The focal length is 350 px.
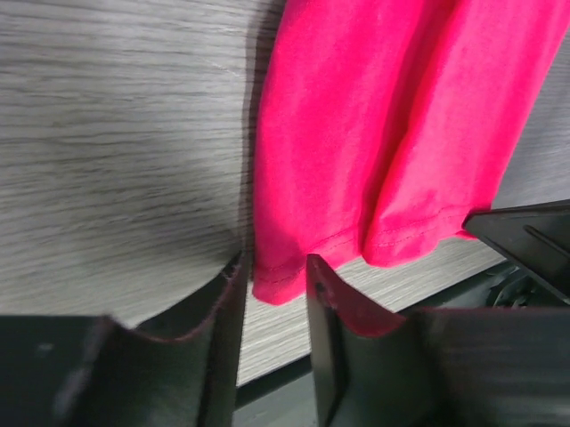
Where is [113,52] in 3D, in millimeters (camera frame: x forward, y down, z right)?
(91, -43, -45)

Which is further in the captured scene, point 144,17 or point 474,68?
point 474,68

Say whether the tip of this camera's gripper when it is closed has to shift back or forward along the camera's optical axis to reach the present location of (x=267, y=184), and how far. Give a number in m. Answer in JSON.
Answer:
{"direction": "back", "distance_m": 0.019}

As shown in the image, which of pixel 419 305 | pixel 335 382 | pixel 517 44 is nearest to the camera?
pixel 335 382

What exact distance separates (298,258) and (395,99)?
81mm

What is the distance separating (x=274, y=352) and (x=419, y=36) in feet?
0.564

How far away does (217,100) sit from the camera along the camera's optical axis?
0.112 m

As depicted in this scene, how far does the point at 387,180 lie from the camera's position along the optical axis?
164 mm

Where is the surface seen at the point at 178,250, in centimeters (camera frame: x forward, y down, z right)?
(13.0, 1.3, -4.0)

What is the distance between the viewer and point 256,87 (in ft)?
0.387

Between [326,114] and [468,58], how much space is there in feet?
0.270

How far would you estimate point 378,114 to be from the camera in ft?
0.488

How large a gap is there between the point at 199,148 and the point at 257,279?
64mm

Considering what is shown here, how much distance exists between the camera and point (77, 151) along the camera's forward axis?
0.097 m

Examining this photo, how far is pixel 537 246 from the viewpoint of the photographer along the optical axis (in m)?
0.228

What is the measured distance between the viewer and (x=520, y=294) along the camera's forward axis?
1.290ft

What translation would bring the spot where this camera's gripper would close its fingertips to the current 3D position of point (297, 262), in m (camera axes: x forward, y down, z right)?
(0.005, 0.003, 0.009)

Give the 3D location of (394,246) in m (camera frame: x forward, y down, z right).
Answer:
(0.184, 0.017, 0.057)

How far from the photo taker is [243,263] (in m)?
0.128

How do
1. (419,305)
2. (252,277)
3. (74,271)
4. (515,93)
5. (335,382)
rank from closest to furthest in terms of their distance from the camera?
(335,382), (74,271), (252,277), (515,93), (419,305)

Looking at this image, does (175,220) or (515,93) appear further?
(515,93)

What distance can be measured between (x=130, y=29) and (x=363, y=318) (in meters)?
0.093

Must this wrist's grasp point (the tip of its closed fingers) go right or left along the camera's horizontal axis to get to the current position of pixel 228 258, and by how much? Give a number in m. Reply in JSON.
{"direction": "left", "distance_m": 0.021}

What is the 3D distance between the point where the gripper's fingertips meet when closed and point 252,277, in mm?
17

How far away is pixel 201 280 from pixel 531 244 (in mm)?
215

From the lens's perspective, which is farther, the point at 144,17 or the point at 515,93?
the point at 515,93

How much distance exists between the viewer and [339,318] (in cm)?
7.7
